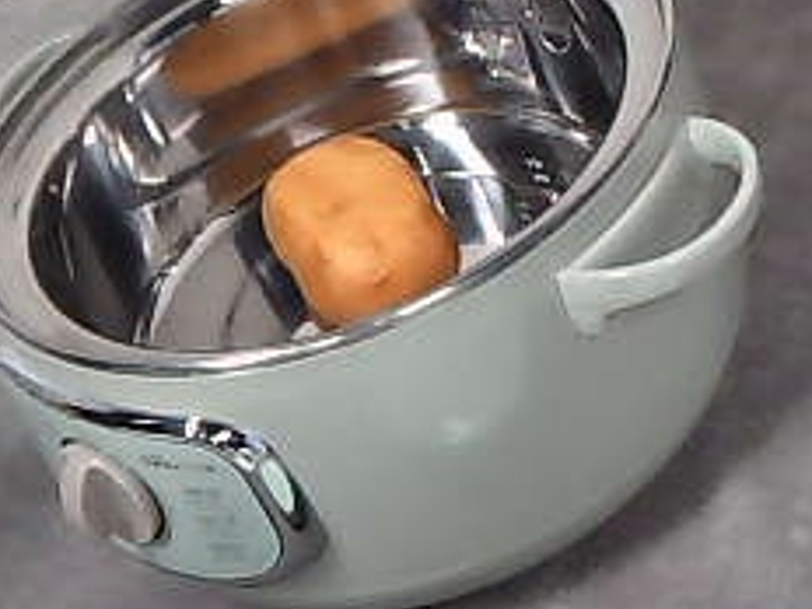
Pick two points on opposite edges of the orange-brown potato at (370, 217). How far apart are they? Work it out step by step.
Real size ≈ 5.4 cm
Opposite edges: (285, 261), (426, 190)
Apparent size = √((426 − 285)² + (261 − 190)²) = 158 px
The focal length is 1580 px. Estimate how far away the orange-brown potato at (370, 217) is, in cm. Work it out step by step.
Distance from the camera = focal length × real size ÷ apparent size = 1580 × 5.4 ÷ 158 = 54.0 cm
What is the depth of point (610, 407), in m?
0.46
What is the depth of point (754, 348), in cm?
55.8
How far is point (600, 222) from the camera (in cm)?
44.3
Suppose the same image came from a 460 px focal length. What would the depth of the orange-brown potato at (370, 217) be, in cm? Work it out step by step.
Distance from the camera = focal length × real size ÷ apparent size = 460 × 5.4 ÷ 158 = 15.7 cm
